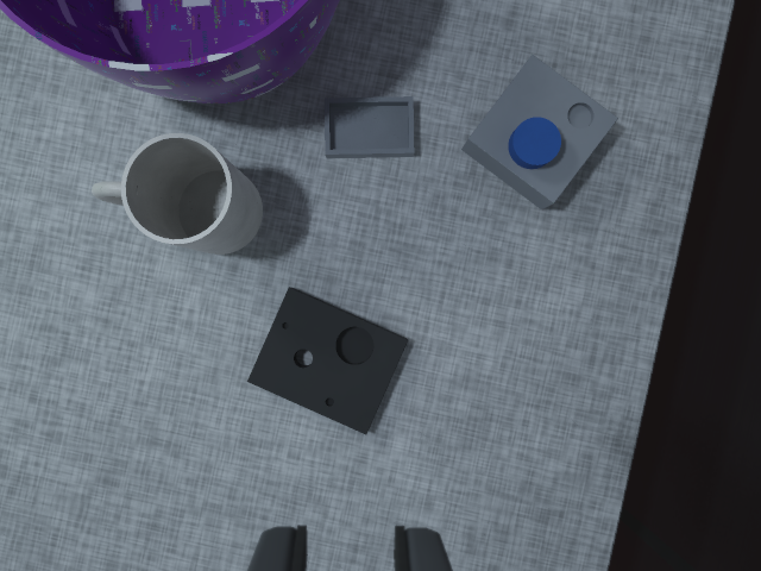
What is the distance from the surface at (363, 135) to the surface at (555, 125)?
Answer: approx. 0.148 metres
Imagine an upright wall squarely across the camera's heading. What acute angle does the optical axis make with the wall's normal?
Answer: approx. 89 deg
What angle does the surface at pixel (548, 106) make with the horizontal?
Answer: approx. 0 deg
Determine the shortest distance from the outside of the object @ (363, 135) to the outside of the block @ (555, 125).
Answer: approx. 0.039 metres
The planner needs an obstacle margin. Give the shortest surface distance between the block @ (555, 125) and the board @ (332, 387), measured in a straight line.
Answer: approx. 0.147 metres
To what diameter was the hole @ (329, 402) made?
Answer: approx. 0.007 metres
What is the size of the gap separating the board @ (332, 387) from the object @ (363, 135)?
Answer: approx. 0.108 metres
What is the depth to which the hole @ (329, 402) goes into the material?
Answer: approx. 0.005 metres
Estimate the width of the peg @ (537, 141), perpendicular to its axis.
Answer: approx. 0.035 metres
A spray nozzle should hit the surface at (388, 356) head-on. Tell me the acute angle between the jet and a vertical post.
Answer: approx. 0 deg
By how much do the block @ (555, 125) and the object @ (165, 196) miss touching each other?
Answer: approx. 0.166 metres
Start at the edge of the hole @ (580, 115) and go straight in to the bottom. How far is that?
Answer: approx. 0.006 metres
